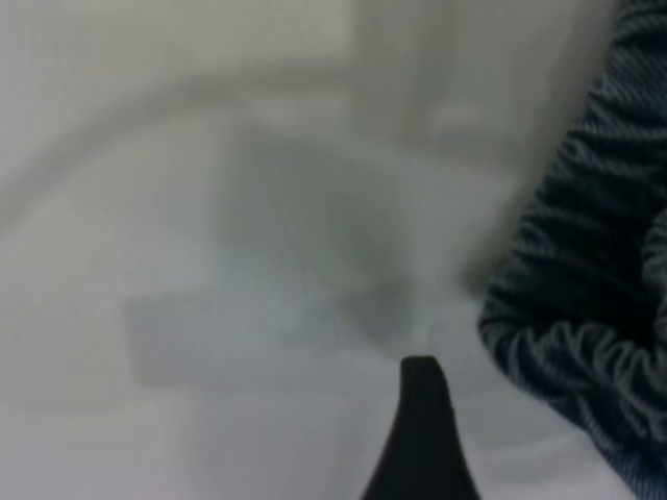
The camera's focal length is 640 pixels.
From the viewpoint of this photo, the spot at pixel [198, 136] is 13.3 cm away.
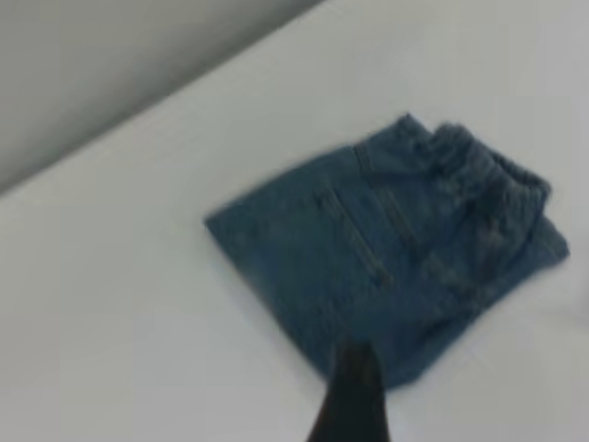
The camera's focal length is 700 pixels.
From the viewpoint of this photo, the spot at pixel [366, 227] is 66.2 cm away.
